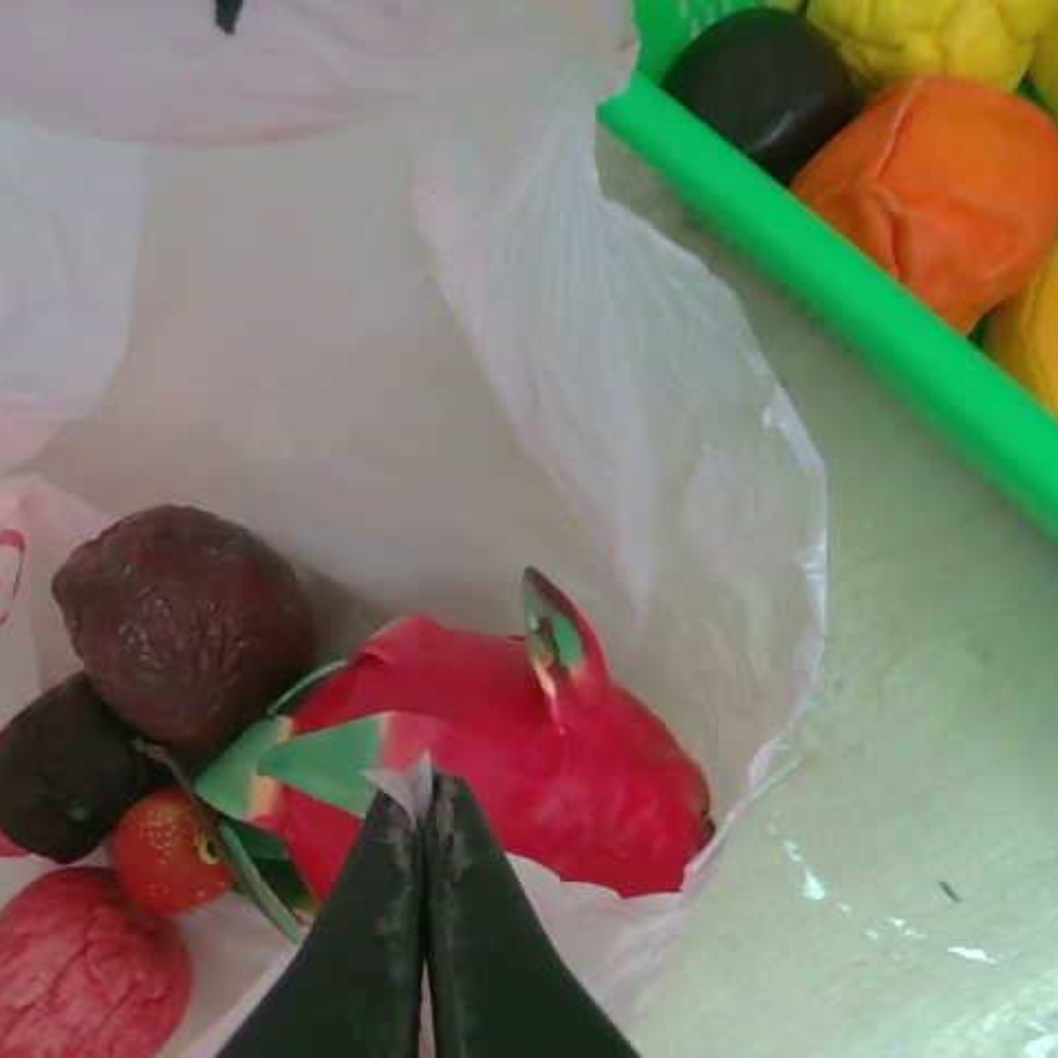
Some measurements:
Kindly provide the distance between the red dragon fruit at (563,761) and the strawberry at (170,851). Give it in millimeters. About 129 mm.
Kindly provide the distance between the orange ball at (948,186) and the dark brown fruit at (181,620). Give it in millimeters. About 243 mm.
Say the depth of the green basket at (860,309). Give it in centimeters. About 20.0 cm.
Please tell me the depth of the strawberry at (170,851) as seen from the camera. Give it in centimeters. About 25.6 cm.
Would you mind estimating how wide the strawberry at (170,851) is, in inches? About 1.1 in.
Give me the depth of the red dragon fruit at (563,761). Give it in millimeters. About 200 mm.
